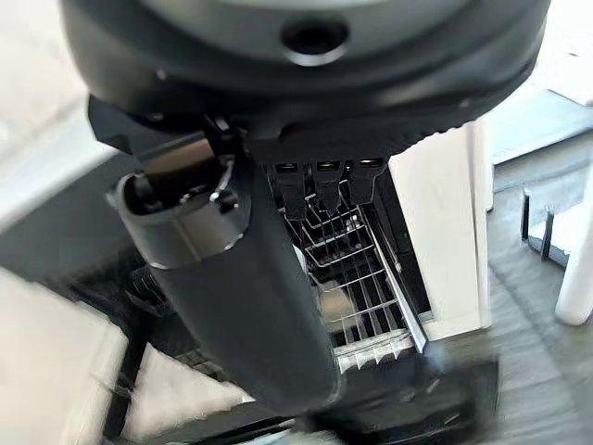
What distance separates the point at (221, 177) from the camera? A rough figure will do.
Answer: roughly 62 millimeters
What distance separates the point at (275, 222) from the camera? A rough figure will do.
Answer: roughly 79 millimeters
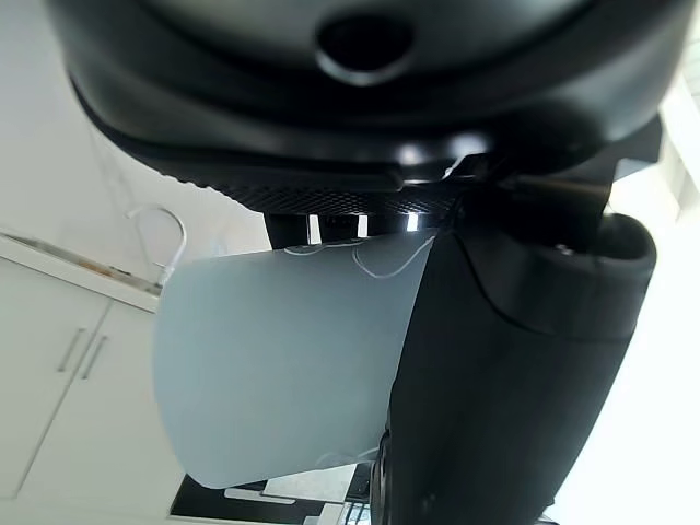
What distance separates the point at (430, 378) from the camera? A rough figure will do.
Answer: roughly 76 millimeters
What distance separates the point at (570, 184) from the camera? A rough figure will do.
Answer: roughly 60 millimeters
